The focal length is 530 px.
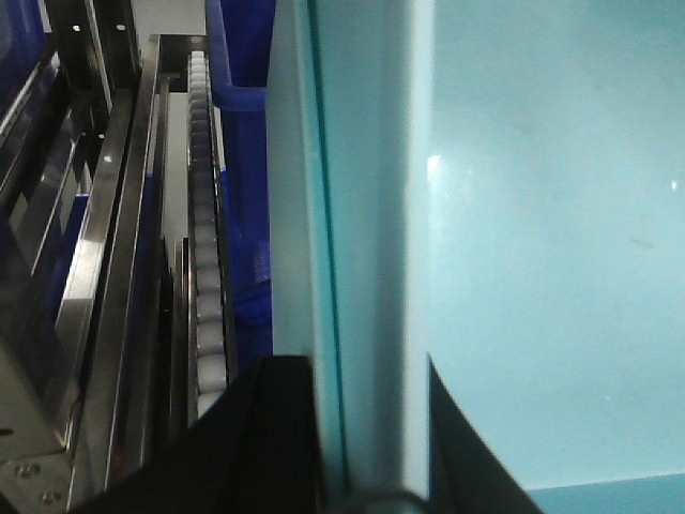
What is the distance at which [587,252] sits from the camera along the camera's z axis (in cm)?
20.8

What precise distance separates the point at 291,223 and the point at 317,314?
2.07 inches

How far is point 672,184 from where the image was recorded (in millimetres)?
215

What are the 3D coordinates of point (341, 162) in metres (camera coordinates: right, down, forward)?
(0.002, -0.013, 0.096)

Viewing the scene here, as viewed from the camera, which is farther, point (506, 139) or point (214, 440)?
point (506, 139)

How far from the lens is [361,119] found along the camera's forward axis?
0.279 ft

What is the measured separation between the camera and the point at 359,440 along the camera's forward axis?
0.253 feet

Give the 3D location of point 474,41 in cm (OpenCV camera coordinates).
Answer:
(5.4, -7.1, 19.7)

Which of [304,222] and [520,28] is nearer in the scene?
[304,222]

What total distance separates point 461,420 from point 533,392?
139 millimetres

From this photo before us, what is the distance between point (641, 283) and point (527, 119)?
0.08m

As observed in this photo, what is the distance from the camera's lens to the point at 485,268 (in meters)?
0.20

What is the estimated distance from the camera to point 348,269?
9.1 cm

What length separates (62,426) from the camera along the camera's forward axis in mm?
344

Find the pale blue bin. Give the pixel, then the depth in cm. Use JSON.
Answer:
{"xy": [534, 235], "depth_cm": 20.4}

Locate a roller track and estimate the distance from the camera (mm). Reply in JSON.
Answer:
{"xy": [209, 268], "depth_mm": 522}

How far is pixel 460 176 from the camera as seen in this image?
0.20 m

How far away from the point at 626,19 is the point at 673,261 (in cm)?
9.9

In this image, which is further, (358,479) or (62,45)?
(62,45)
